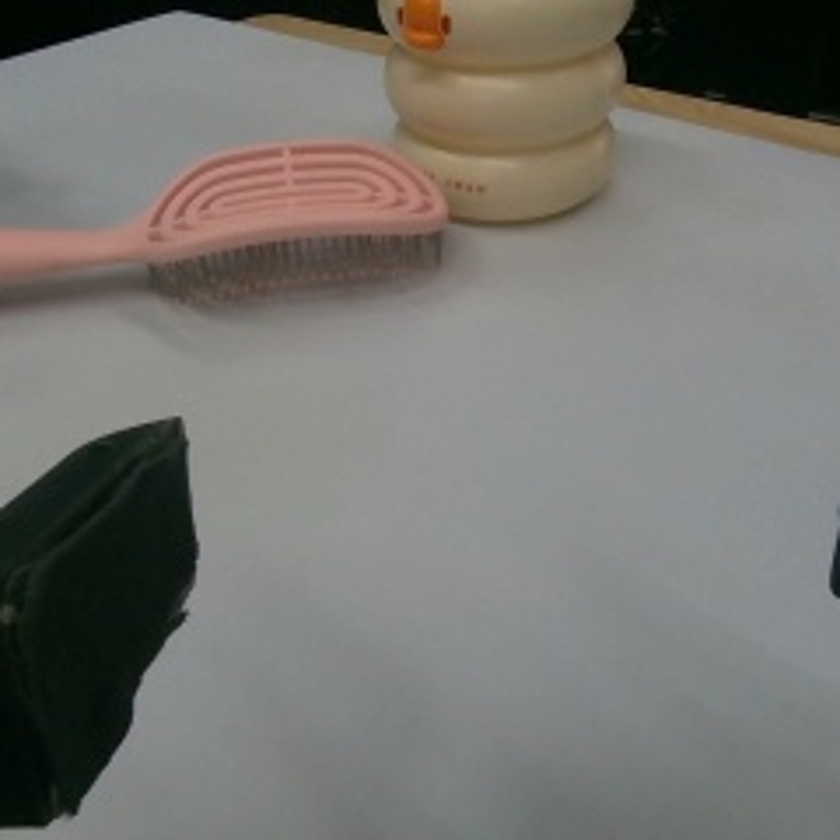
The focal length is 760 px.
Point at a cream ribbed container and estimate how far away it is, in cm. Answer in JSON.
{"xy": [502, 64], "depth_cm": 28.1}
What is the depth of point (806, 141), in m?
0.440
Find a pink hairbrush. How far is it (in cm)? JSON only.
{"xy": [285, 215], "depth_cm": 27.9}
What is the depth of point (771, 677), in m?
0.169
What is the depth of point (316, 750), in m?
0.161
